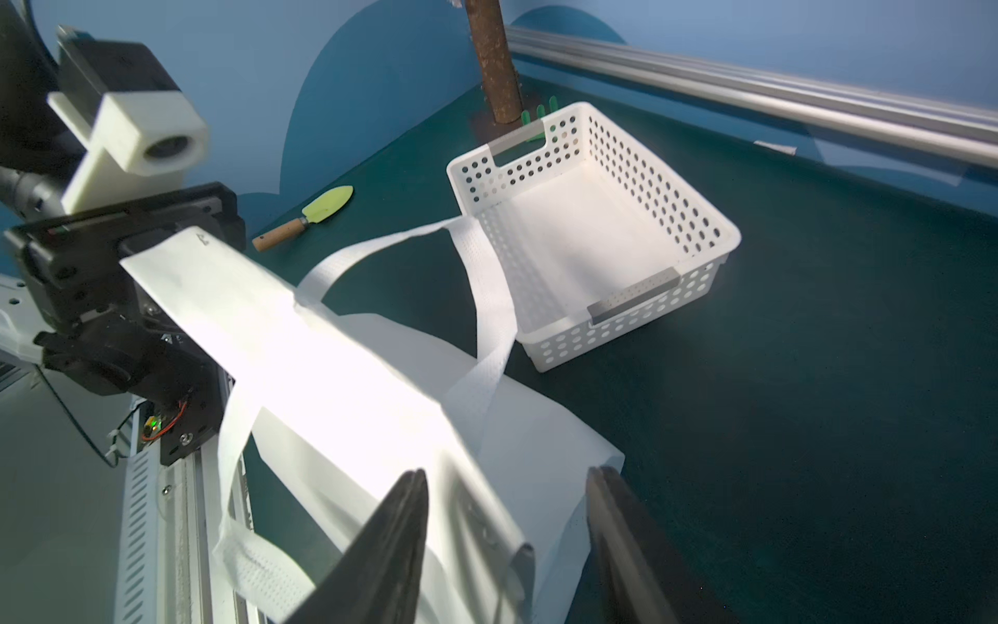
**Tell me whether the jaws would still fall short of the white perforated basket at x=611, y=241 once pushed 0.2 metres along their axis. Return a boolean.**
True

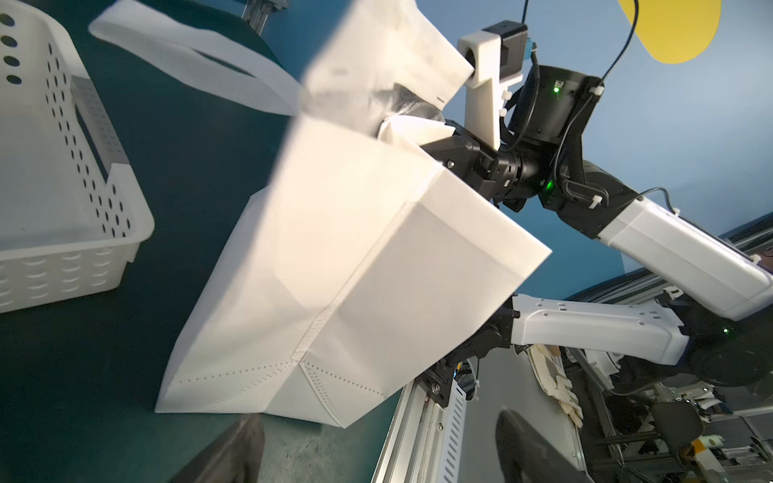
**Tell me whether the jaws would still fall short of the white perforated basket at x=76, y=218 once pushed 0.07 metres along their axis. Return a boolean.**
True

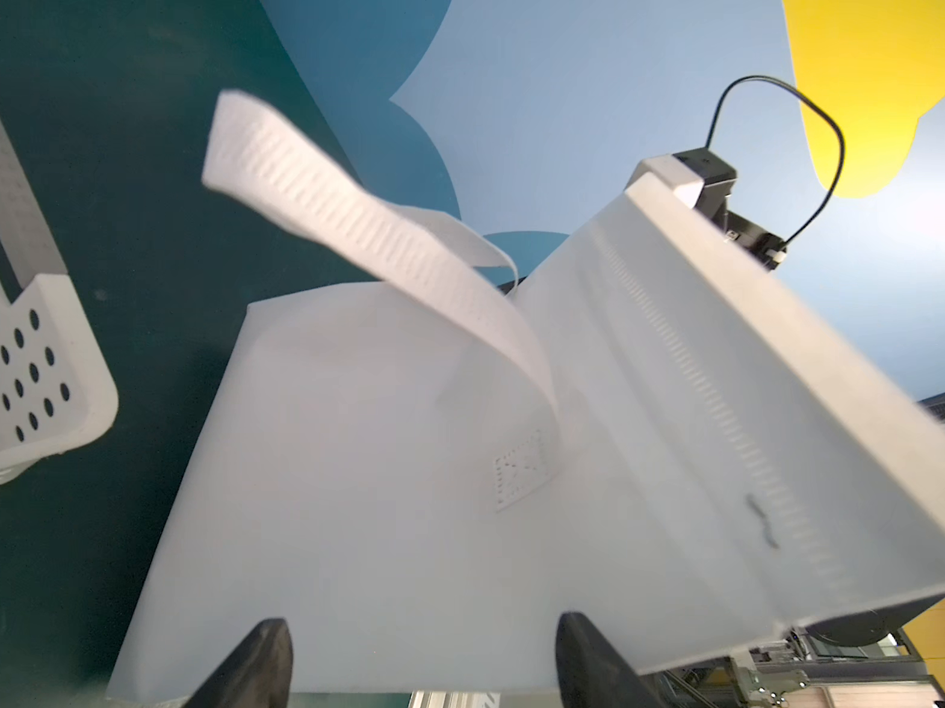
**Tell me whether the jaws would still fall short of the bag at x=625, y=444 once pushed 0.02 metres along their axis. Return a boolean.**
True

